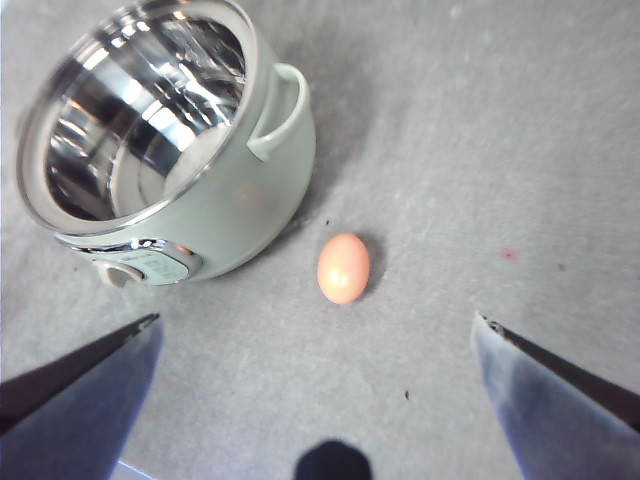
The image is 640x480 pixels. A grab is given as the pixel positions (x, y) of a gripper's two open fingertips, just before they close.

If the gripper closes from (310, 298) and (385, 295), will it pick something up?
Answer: Yes

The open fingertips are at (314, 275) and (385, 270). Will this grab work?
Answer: Yes

